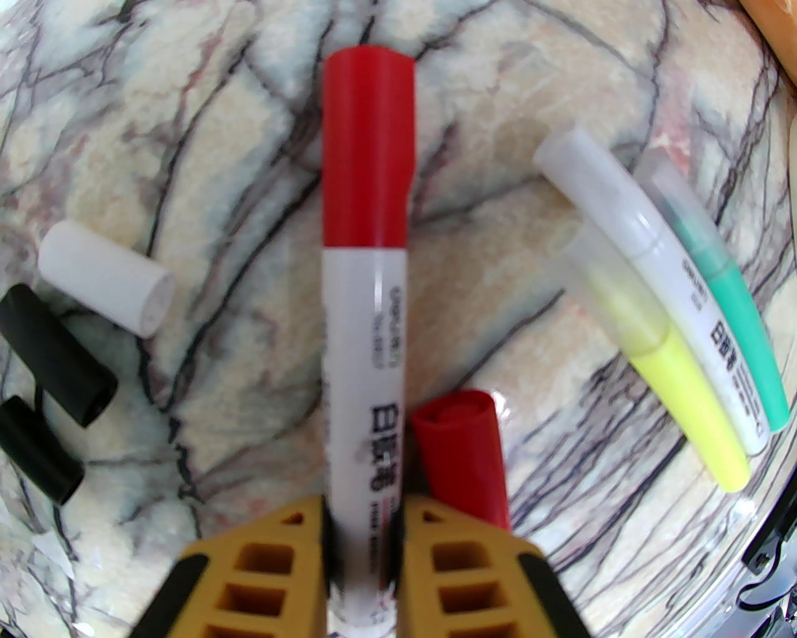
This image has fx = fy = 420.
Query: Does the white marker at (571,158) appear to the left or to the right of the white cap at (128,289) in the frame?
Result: right
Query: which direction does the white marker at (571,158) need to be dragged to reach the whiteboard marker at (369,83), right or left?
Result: left
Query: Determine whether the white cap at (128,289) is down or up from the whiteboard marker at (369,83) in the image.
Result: down
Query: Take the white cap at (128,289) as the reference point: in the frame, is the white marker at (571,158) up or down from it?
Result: up
